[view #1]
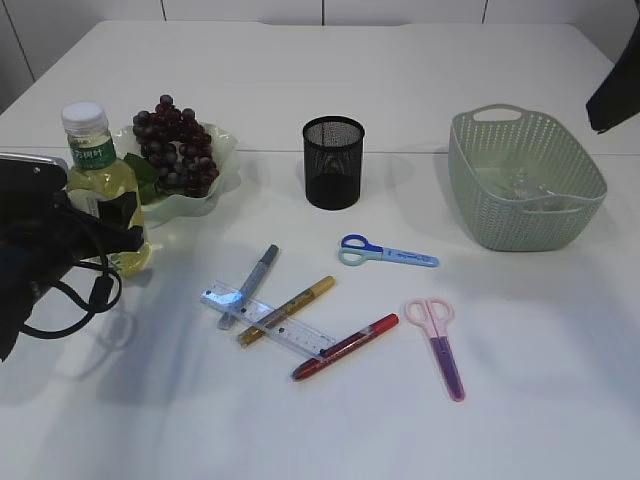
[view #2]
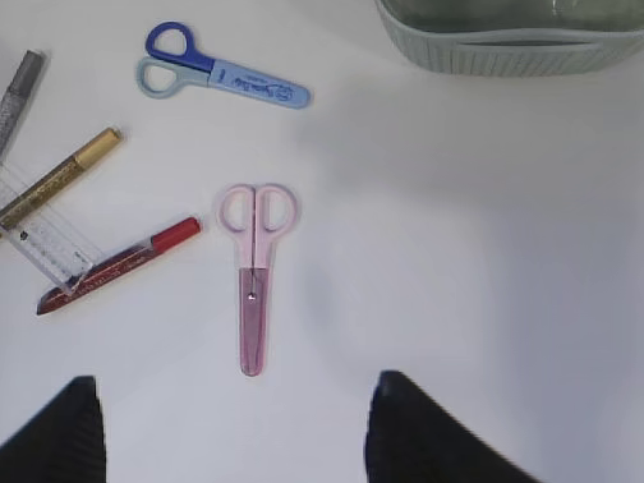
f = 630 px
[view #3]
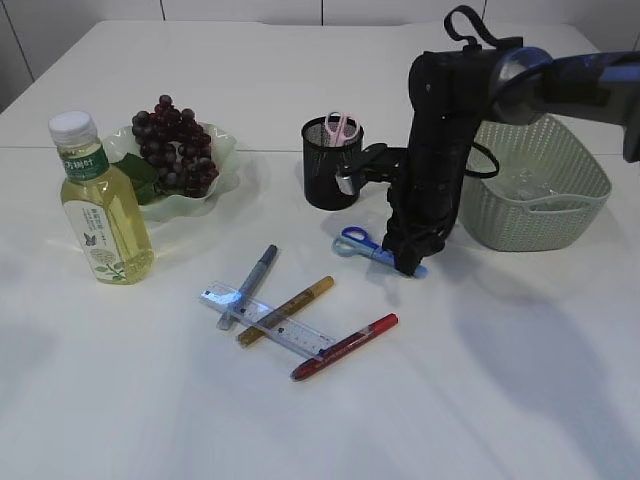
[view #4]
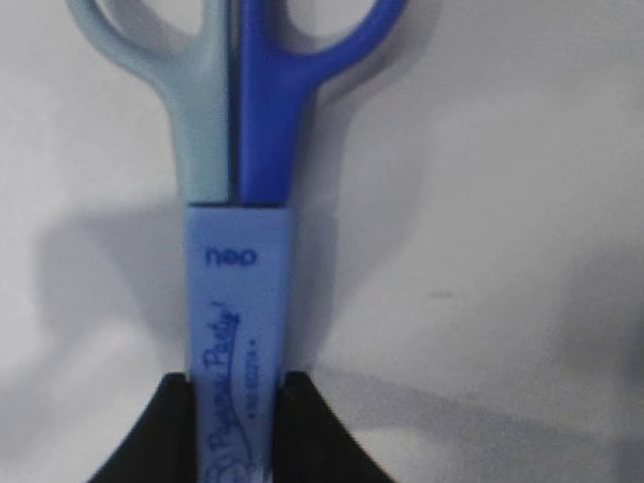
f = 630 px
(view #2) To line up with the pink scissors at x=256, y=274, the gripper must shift right.
